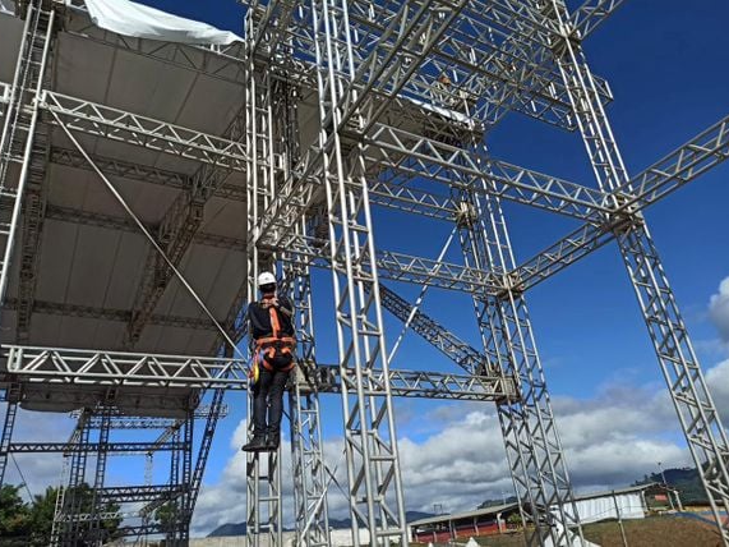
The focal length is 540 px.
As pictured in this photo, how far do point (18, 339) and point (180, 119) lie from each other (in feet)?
32.2

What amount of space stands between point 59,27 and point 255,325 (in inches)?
302

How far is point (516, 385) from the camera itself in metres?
12.9

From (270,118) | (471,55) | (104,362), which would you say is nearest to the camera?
(104,362)

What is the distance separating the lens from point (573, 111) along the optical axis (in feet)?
40.3

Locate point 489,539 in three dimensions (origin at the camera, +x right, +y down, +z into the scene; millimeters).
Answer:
(5363, 11414, 22976)

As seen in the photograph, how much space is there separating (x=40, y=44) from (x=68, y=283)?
27.2ft

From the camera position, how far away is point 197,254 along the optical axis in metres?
16.5

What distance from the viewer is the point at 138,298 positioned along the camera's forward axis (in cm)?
1693

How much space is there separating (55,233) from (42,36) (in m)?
6.37

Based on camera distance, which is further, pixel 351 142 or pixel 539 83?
pixel 539 83

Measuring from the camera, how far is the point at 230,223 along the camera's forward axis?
15.9 metres

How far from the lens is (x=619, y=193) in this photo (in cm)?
1083

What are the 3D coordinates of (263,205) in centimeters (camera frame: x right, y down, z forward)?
(-208, -140, 1101)

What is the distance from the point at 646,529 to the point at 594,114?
13.0 meters

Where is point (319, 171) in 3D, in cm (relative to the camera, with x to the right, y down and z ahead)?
(-71, -161, 850)

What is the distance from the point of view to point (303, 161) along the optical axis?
9.09 metres

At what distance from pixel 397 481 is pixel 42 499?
3988cm

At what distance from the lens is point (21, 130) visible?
376 inches

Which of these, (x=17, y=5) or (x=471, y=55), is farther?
(x=471, y=55)

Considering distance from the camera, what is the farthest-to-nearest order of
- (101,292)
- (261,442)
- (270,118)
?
(101,292) > (270,118) > (261,442)

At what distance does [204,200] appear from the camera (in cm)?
1267

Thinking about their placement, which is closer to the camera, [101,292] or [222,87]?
[222,87]
